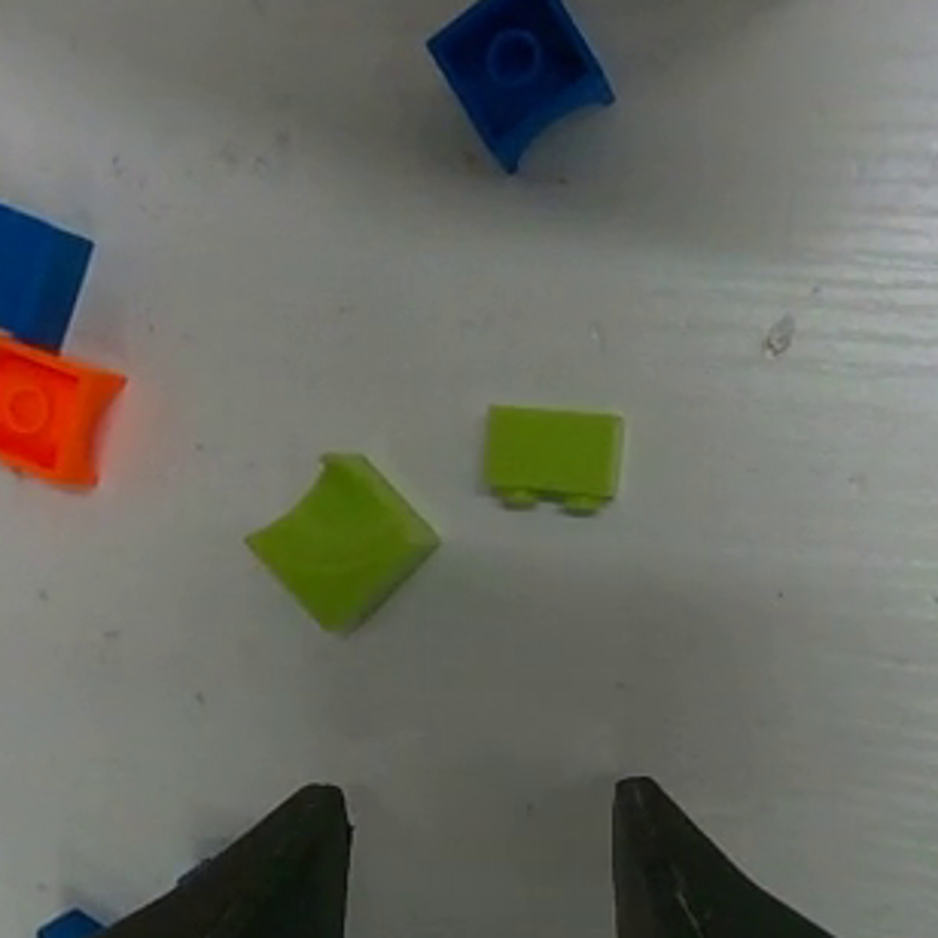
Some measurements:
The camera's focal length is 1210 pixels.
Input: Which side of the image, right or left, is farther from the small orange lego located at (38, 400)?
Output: Right.
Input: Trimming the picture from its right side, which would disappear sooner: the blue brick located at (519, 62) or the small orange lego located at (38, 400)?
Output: The blue brick.
